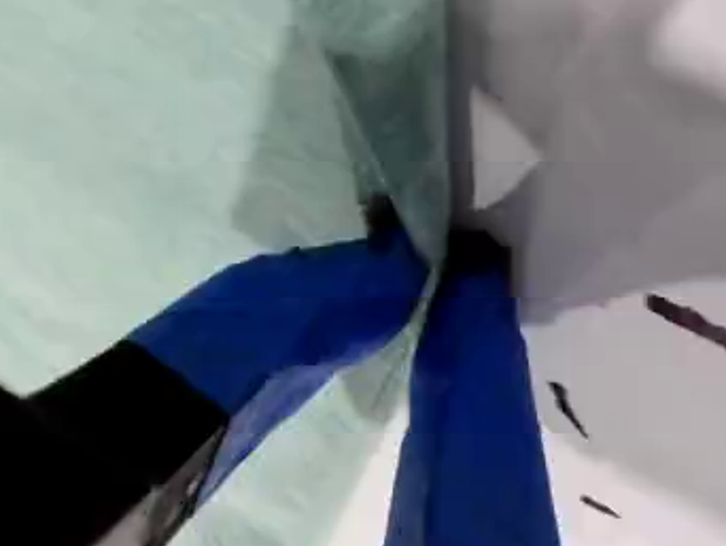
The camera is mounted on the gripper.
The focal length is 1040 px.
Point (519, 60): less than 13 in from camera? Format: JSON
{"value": true}
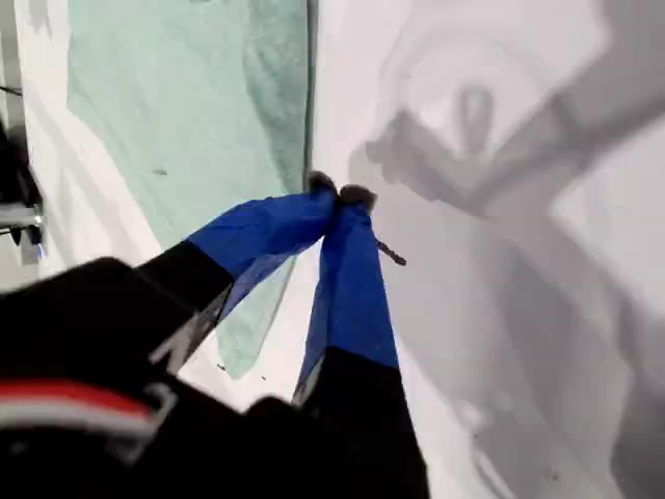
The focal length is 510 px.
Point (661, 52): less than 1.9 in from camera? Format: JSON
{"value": false}
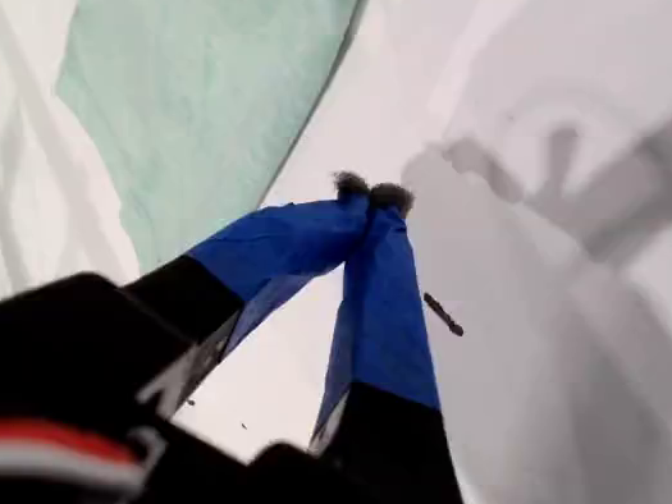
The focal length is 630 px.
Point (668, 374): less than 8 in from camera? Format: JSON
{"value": true}
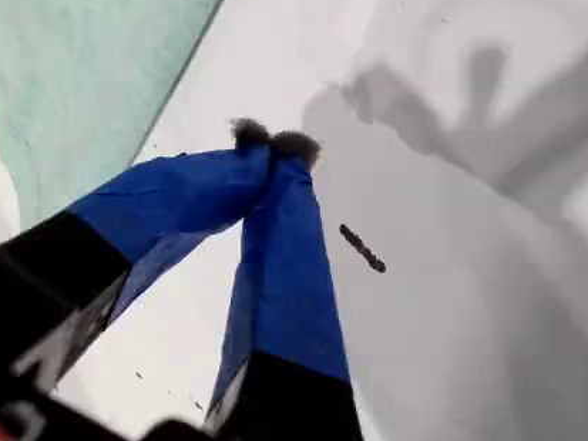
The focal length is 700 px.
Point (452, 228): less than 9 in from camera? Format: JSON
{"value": true}
